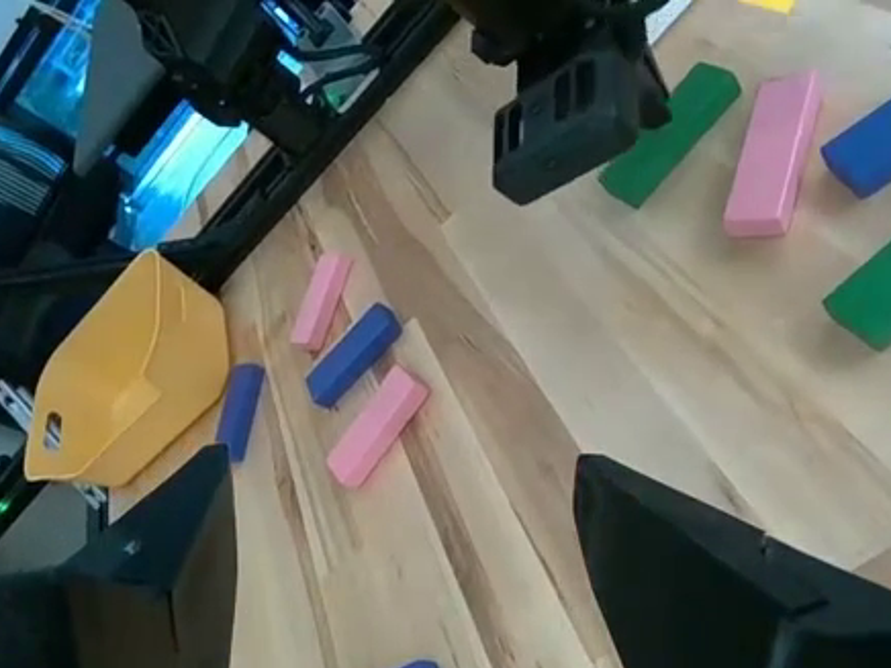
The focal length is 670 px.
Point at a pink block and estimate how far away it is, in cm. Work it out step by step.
Location: (789, 99)
Opposite edges: (744, 146), (803, 161)
Size in the image = √((803 − 744)² + (161 − 146)²) = 61 px
Actual size ≈ 2.5 cm
Distance = focal length × actual size / size in the image = 670 × 2.5 / 61 = 27.5 cm
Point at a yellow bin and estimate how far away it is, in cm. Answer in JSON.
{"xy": [121, 374], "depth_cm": 65.9}
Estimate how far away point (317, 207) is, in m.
0.567
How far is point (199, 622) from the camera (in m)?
0.074
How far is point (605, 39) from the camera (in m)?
0.242
